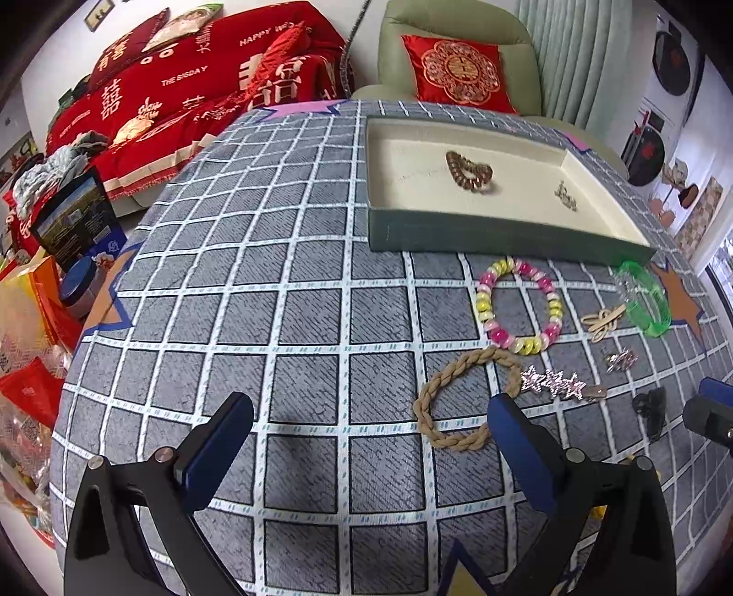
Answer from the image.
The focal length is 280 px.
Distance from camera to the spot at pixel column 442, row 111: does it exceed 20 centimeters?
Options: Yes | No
Yes
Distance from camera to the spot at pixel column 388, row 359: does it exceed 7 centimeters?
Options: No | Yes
Yes
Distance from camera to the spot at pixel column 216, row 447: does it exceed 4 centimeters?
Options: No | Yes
Yes
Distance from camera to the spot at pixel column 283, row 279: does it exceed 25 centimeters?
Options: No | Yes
No
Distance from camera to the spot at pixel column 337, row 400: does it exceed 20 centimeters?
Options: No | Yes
No
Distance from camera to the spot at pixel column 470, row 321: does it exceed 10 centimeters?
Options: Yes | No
Yes
